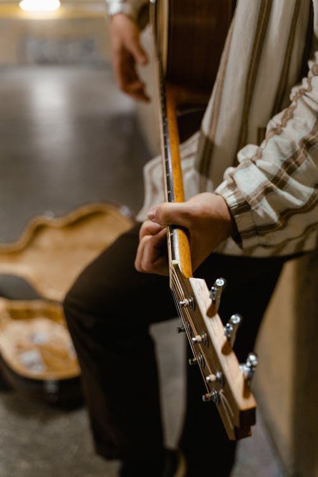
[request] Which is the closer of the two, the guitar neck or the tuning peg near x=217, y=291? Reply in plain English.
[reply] Should be the tuning peg.
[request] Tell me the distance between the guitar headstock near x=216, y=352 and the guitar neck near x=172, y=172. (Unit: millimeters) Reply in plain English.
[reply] Close to 314 mm.
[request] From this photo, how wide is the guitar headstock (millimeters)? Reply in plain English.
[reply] Close to 60 mm.
